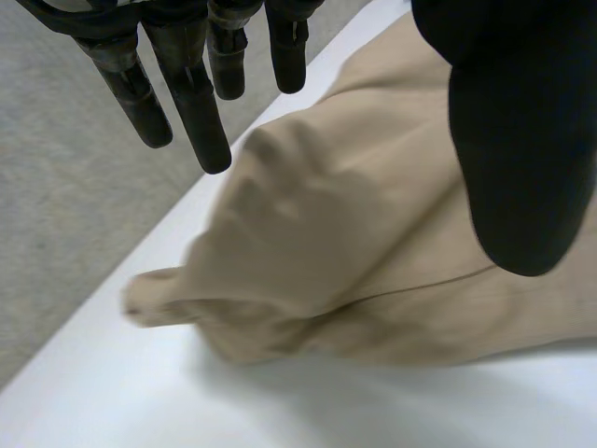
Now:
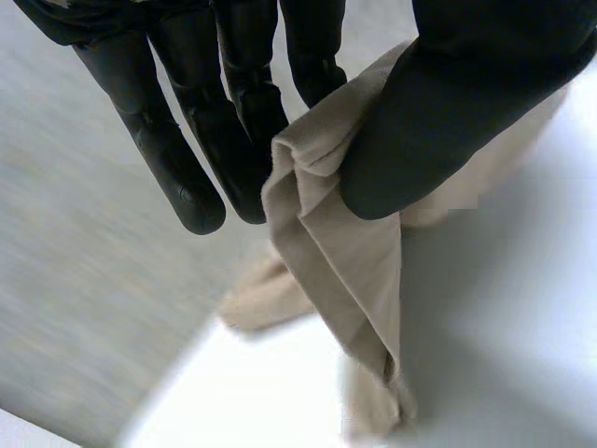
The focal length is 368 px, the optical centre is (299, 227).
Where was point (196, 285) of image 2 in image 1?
[52, 279]
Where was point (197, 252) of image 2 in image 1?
[55, 238]
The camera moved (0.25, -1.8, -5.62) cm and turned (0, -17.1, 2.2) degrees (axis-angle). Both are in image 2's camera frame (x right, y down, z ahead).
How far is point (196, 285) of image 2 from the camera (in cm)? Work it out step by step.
Same point in image 1: (52, 279)
Lens distortion: small
With the camera's turn undone = (52, 279) rotated by (0, 17.1, -2.2) degrees = (190, 278)
Disparity in y = 278 − 285 = -7 px, too small to triangulate
Depth ≈ 64.1 cm
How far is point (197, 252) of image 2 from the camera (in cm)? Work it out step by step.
Same point in image 1: (55, 238)
Lens distortion: small
With the camera's turn undone = (55, 238) rotated by (0, 17.1, -2.2) degrees = (191, 243)
Disparity in y = 243 − 252 = -9 px, too small to triangulate
Depth ≈ 63.5 cm
